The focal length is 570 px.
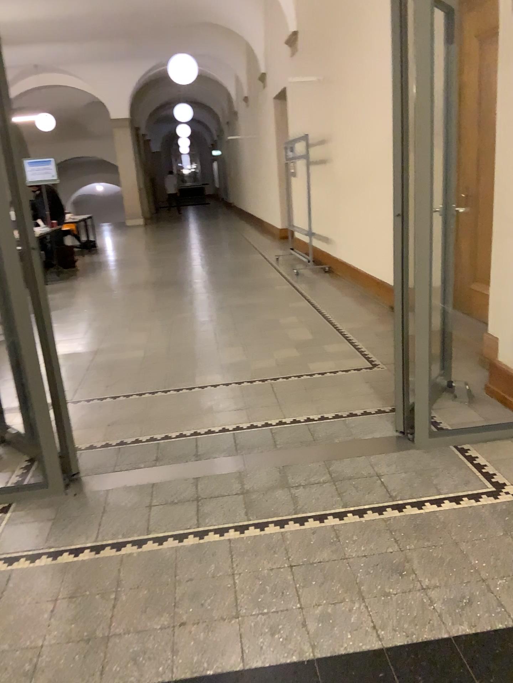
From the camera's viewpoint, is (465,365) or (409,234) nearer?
(409,234)

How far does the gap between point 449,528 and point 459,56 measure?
12.0 ft

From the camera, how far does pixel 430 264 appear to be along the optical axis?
2502mm

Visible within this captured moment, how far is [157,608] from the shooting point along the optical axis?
1.84m

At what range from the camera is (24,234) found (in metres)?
2.41

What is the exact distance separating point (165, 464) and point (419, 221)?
1.63 metres

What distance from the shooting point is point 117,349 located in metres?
4.71

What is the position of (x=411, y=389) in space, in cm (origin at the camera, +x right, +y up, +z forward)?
(73, -26, 266)

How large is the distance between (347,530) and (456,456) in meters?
0.74

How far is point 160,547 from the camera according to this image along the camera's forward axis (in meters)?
2.14

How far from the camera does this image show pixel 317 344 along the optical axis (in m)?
4.41

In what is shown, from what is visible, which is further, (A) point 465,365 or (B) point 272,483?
(A) point 465,365

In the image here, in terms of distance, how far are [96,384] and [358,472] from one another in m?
2.12

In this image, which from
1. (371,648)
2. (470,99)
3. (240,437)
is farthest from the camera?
(470,99)

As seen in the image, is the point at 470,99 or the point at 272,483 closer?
the point at 272,483

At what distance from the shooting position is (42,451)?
2.56 metres

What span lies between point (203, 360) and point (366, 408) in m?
1.48

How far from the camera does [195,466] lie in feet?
8.93

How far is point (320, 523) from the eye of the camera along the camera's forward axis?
2215 millimetres

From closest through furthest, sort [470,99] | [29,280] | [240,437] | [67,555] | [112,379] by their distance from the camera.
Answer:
1. [67,555]
2. [29,280]
3. [240,437]
4. [112,379]
5. [470,99]

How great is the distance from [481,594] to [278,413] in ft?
5.29

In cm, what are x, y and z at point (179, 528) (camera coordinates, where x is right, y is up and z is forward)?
(-30, -77, 225)

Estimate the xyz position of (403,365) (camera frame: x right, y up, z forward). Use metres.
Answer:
(0.69, -0.15, 2.66)
